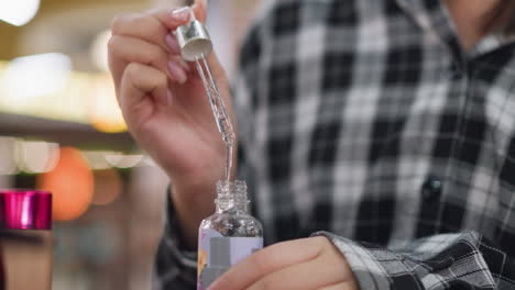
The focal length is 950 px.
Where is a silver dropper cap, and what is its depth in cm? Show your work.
Position in the image: (194, 41)
Opposite edges: (189, 22), (197, 57)
Size in pixels = √((197 − 189)² + (57 − 22)²) = 36 px
Physical size ≈ 1.9 cm
Depth = focal length × physical size ÷ size in pixels = 950 × 1.9 ÷ 36 = 50.1 cm
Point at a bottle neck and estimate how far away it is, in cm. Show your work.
Position in the image: (231, 198)
Opposite edges: (225, 181), (239, 213)
Size in pixels = √((239 − 225)² + (213 − 181)²) = 35 px
Physical size ≈ 1.7 cm
Depth = focal length × physical size ÷ size in pixels = 950 × 1.7 ÷ 35 = 46.1 cm
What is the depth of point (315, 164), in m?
0.732
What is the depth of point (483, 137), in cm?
63.1
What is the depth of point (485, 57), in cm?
64.5
